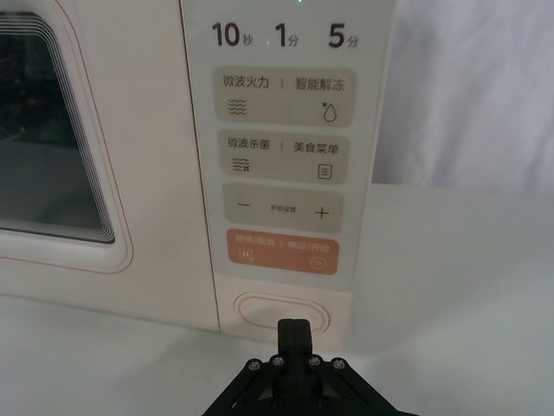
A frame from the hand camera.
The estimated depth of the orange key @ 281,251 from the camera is 18.0 centimeters.
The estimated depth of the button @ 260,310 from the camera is 20.7 centimeters.
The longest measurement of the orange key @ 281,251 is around 5.9 centimeters.
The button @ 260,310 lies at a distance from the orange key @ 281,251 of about 4.9 centimeters.
